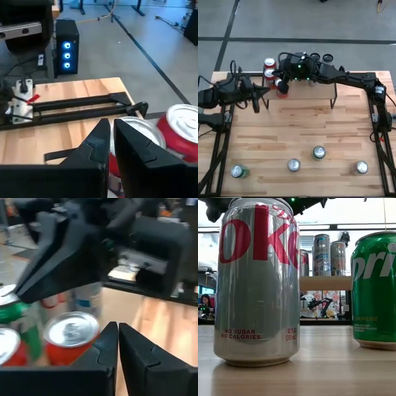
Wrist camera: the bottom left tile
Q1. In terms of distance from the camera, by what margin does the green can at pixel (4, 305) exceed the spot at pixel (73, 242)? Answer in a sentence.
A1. The range offset of the green can at pixel (4, 305) beyond the spot at pixel (73, 242) is 0.083 m.

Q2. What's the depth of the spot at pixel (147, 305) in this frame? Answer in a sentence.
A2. The range from the camera to the spot at pixel (147, 305) is 0.677 m.

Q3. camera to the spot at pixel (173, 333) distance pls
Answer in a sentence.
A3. The range from the camera to the spot at pixel (173, 333) is 0.549 m.

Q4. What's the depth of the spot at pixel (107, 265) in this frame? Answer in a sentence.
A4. From where the picture was taken, the spot at pixel (107, 265) is about 0.157 m away.

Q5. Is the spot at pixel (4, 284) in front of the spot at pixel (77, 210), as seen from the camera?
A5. no

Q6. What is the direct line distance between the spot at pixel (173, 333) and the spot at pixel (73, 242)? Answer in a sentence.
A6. The distance from the spot at pixel (173, 333) to the spot at pixel (73, 242) is 0.504 m.

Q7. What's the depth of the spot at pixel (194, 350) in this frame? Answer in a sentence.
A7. The z-distance from the camera to the spot at pixel (194, 350) is 0.492 m.

